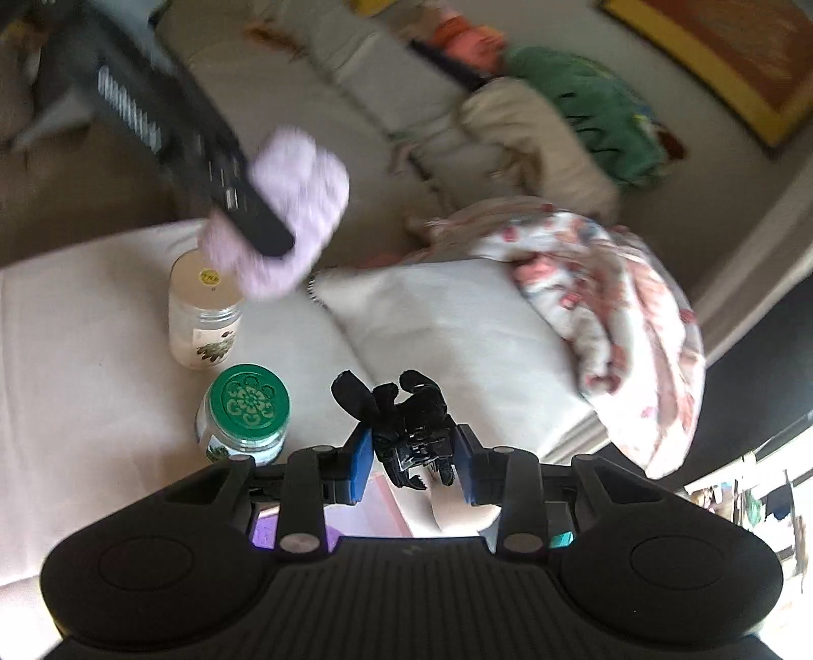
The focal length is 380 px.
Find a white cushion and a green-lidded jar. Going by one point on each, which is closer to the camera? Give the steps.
White cushion: pixel (447, 335), depth ≈ 37.9 cm
Green-lidded jar: pixel (247, 414), depth ≈ 27.9 cm
Depths: 27.9 < 37.9
Closer: green-lidded jar
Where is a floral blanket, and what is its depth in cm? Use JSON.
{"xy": [610, 315], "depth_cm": 43.1}
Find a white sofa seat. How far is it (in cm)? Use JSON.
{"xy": [87, 356], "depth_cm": 28.3}
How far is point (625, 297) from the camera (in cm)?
43.3
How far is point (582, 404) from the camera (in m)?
0.428
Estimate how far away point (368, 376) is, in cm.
45.3
